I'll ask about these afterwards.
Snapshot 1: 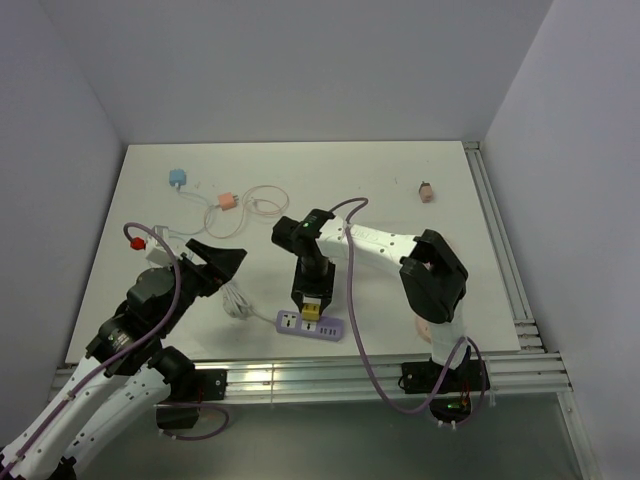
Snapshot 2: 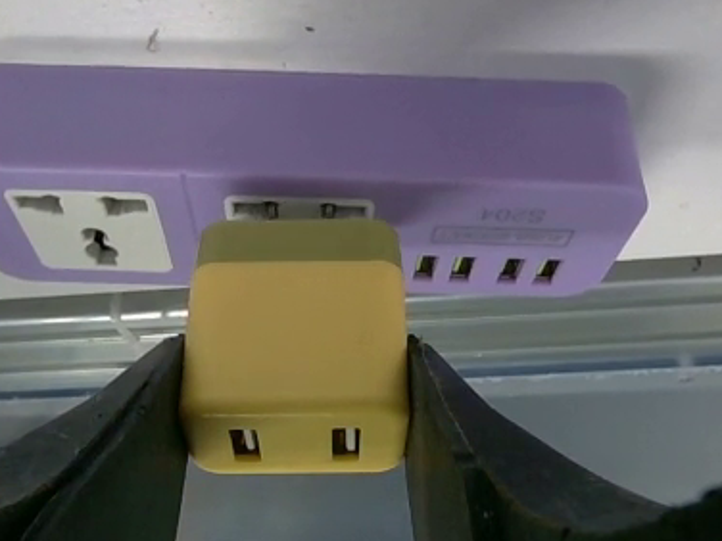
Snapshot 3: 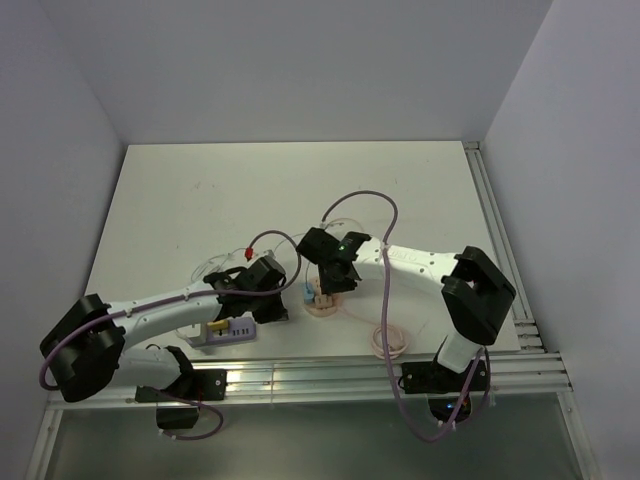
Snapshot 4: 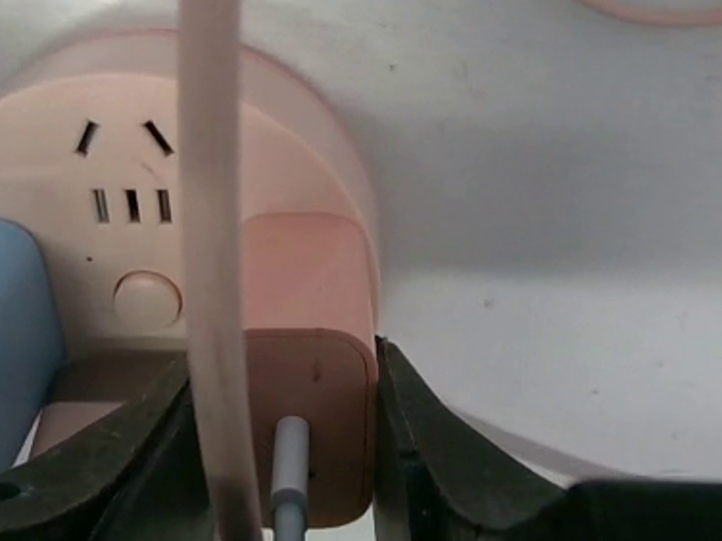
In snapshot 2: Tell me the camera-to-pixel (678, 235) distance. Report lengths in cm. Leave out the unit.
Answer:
23.4
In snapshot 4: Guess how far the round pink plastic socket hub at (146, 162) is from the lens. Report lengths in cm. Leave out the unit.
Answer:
14.1
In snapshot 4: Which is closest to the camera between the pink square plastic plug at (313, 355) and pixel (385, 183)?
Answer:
pink square plastic plug at (313, 355)
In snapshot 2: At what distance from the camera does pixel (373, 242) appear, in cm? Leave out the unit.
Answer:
14.8
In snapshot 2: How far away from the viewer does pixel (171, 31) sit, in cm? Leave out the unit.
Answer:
16.3
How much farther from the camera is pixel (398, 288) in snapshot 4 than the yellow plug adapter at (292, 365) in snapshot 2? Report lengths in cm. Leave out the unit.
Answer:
6.1
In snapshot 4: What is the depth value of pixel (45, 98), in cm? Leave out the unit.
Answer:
13.5
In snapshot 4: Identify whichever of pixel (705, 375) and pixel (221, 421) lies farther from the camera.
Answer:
pixel (705, 375)
